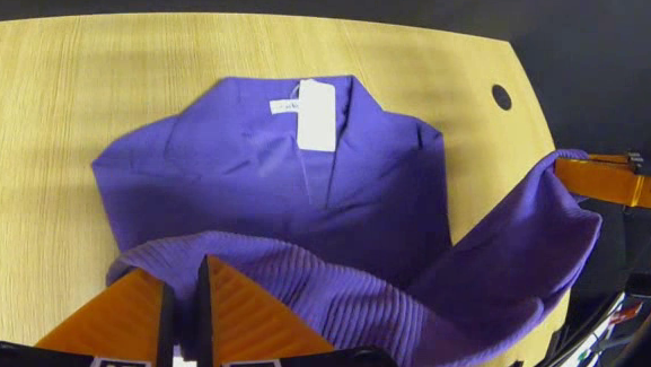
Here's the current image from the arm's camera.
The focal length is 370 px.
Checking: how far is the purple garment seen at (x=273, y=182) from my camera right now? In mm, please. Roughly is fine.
That's 409 mm.
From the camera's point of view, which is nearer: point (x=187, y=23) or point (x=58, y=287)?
It's point (x=58, y=287).
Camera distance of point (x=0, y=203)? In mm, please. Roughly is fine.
Roughly 279 mm from the viewpoint.
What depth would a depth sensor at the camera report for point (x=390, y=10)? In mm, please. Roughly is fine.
Point (x=390, y=10) sits about 525 mm away.
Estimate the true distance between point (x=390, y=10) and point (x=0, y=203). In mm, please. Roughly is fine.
637 mm or so.
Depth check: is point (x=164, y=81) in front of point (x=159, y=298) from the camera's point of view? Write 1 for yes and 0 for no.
0
